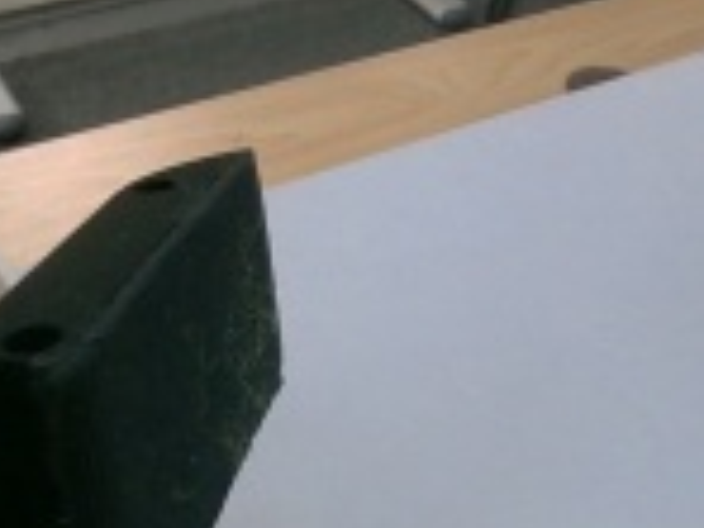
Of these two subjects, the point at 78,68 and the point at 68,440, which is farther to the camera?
the point at 78,68

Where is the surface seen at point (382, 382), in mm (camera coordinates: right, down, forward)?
(12, 42, 374)

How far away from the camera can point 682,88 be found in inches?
20.94

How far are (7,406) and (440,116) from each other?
1.584ft

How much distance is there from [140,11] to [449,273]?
162.2 cm

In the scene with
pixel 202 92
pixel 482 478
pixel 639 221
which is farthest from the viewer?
pixel 202 92

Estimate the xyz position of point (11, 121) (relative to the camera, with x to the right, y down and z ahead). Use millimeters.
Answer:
(-461, -198, 1598)

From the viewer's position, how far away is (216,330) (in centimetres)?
9.7

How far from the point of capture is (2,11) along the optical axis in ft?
6.180

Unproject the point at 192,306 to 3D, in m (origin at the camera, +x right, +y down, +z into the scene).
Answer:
(-0.013, 0.004, 0.093)

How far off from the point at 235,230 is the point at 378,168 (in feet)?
1.219

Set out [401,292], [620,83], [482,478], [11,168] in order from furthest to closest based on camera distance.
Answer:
[620,83], [11,168], [401,292], [482,478]

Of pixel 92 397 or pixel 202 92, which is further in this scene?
pixel 202 92

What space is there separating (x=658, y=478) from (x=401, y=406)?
93 millimetres

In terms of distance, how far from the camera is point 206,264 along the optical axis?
0.096m

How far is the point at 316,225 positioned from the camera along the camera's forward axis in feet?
1.442

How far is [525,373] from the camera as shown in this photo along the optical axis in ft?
1.239

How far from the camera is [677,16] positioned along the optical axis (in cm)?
64.0

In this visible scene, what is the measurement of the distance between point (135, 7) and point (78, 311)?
1.939 m

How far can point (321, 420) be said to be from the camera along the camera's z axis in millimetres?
360

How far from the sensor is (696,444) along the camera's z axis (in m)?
0.352

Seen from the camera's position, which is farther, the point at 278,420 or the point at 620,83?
the point at 620,83

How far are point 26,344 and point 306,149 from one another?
1.451 ft
